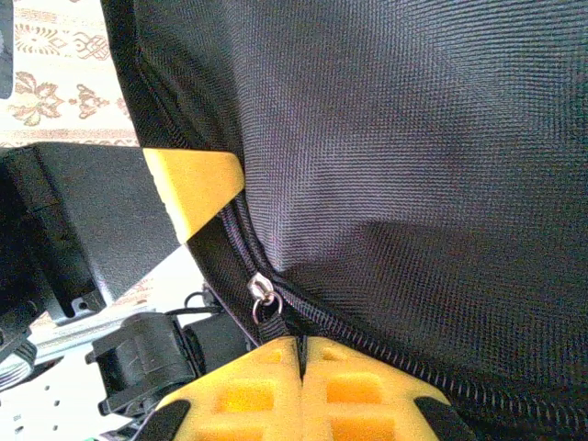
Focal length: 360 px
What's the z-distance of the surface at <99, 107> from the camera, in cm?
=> 49.7
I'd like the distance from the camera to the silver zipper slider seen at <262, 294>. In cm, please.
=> 11.9
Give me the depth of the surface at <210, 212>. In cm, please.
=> 13.4
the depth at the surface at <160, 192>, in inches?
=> 4.9
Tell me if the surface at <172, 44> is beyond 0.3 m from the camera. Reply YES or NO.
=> NO
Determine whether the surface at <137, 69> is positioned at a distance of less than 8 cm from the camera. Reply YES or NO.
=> NO
